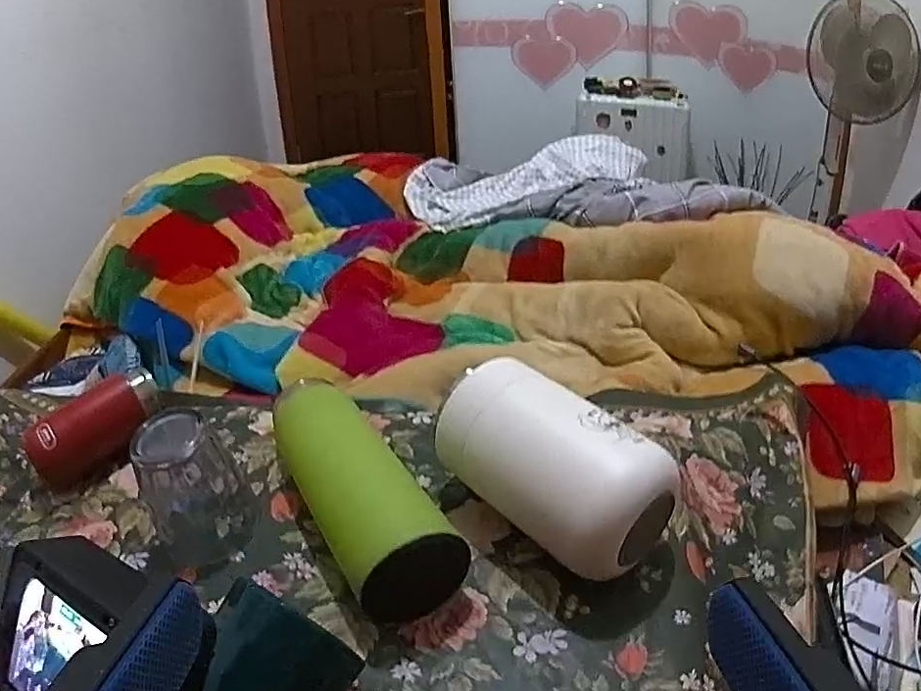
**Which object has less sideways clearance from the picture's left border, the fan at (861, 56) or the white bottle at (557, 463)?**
the white bottle

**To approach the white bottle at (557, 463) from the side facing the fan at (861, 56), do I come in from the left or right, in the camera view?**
right

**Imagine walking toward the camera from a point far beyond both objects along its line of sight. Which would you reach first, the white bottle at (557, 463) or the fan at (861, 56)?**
the fan

